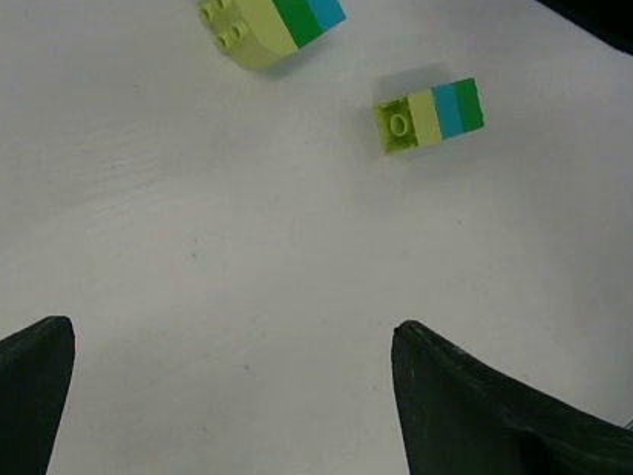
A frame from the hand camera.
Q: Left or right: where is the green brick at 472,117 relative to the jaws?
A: right
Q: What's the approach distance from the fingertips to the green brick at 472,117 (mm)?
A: approximately 221 mm
